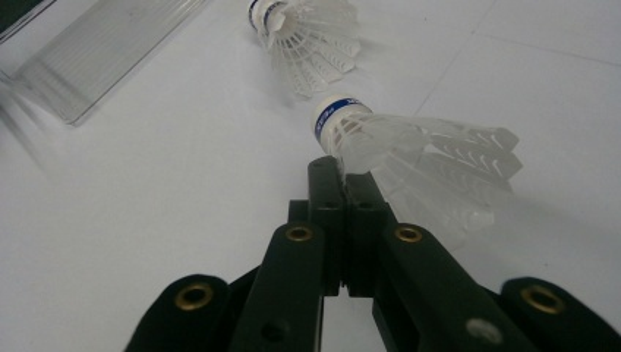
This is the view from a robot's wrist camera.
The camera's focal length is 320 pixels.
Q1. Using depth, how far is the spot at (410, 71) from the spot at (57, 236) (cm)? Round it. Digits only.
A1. 27

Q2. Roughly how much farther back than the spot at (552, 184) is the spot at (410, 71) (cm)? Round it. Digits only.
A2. 6

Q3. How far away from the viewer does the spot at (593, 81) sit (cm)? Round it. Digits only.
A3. 17

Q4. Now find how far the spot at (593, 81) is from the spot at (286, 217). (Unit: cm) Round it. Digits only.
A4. 18

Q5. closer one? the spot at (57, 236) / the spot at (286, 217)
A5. spot at (286, 217)

